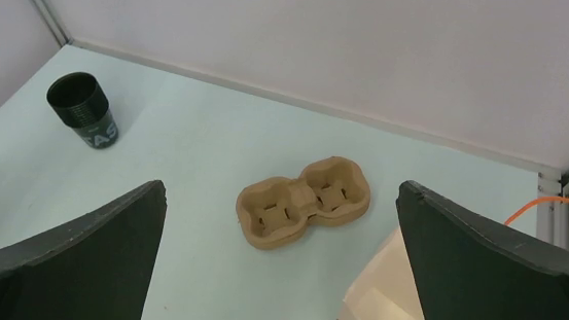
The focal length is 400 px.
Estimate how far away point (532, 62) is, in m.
0.609
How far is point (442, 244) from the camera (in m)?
0.108
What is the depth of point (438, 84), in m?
0.707
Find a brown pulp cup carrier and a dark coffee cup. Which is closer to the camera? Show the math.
Brown pulp cup carrier: pixel (277, 208), depth ≈ 67.7 cm
Dark coffee cup: pixel (76, 97), depth ≈ 75.8 cm
Depths: 67.7 < 75.8
Closer: brown pulp cup carrier
